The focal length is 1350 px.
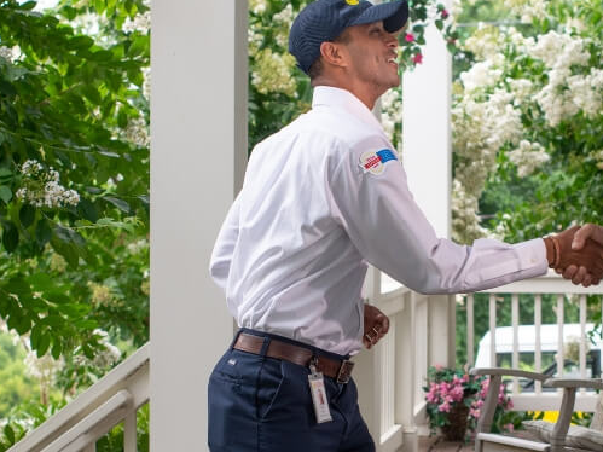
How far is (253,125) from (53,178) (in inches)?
109

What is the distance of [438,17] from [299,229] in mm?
4042

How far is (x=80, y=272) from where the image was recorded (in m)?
6.66

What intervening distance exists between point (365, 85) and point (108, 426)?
1166 millimetres

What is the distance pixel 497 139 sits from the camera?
25.0ft

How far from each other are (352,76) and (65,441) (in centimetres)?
118

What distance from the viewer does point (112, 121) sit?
182 inches

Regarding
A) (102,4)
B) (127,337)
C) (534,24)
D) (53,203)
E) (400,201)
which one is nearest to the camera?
(400,201)

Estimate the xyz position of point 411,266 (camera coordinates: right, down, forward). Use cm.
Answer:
(23, 8, 283)

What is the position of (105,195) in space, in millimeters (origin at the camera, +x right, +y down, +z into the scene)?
(-529, -84, 3694)

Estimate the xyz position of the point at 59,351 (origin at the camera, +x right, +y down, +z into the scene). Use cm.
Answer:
(-80, 42, 456)

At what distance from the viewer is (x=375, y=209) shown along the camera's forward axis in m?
2.76

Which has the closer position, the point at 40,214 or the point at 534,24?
the point at 40,214

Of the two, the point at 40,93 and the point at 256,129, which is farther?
the point at 256,129

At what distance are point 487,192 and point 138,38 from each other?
12.4m

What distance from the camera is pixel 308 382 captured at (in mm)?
2720

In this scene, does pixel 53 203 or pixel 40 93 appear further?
pixel 40 93

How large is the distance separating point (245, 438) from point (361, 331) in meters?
0.38

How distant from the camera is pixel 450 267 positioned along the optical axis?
2914 millimetres

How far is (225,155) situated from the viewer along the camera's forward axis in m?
3.44

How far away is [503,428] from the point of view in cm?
711

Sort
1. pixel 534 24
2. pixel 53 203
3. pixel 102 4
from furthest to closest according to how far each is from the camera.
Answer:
pixel 534 24 > pixel 102 4 > pixel 53 203

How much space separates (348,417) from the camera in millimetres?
2816
